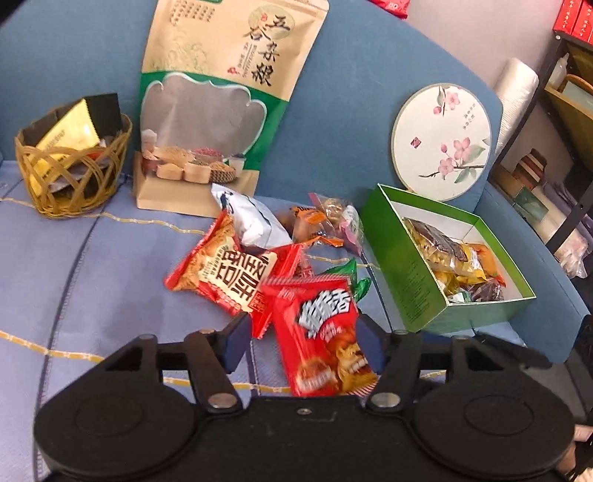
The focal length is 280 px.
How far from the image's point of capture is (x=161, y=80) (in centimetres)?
20.8

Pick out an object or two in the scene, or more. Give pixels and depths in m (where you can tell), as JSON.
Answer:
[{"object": "tall grain bag", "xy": [222, 104], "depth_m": 0.237}, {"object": "green box", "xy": [411, 274], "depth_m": 0.300}, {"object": "red snack packet", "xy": [321, 335]}, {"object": "wicker basket", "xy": [70, 167]}, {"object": "white pouch", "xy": [255, 222], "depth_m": 0.251}, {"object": "green-wrapped sweet", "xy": [352, 276]}]

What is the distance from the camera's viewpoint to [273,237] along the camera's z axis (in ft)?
0.867

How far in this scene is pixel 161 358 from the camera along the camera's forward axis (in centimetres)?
8.0

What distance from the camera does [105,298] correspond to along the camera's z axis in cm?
17.3

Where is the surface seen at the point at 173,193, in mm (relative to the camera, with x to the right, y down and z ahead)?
(-137, -64, 262)

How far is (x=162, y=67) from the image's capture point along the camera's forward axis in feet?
0.668

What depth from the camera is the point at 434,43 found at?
316 mm

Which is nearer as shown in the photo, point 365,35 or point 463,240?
point 365,35

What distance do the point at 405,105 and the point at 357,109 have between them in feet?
0.242

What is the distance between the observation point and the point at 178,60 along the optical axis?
0.201 meters

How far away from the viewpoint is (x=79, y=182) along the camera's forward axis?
18.9cm

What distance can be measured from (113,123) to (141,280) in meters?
0.164

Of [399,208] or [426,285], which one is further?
[399,208]

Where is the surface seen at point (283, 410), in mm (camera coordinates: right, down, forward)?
(-5, 37, 58)

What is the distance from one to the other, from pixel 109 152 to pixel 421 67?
43.0 centimetres

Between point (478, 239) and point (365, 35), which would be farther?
point (478, 239)

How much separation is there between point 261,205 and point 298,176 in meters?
0.102
